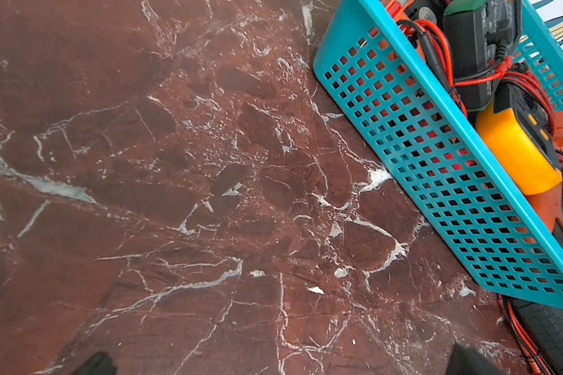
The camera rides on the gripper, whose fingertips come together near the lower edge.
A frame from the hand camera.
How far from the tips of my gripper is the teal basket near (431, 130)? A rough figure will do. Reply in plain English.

Distance is 22 cm.

